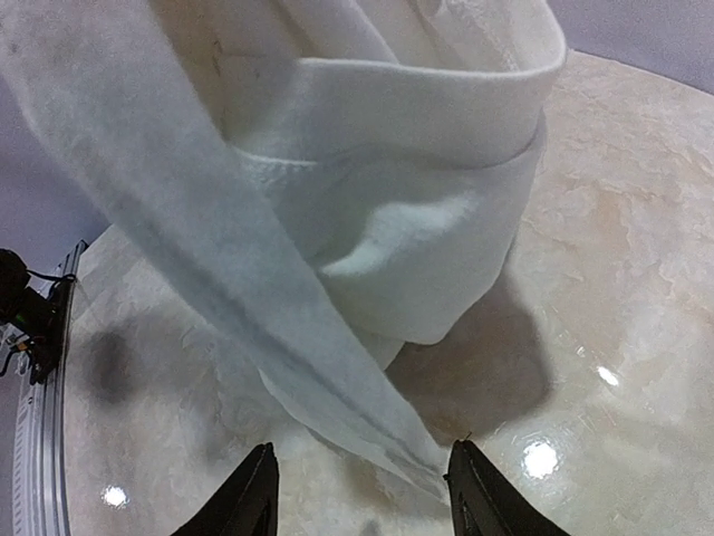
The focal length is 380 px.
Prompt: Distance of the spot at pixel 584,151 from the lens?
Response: 24.8 centimetres.

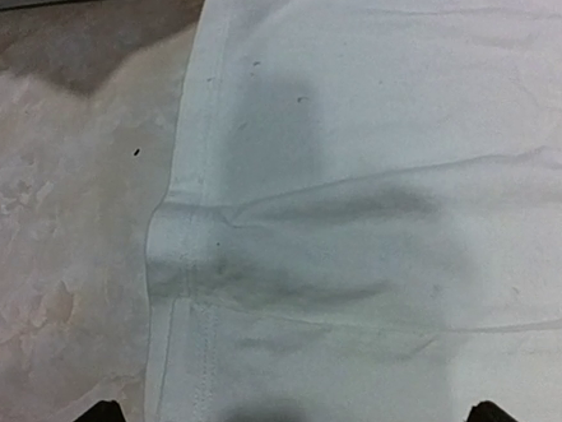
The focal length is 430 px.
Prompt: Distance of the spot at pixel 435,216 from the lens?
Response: 19.4 centimetres.

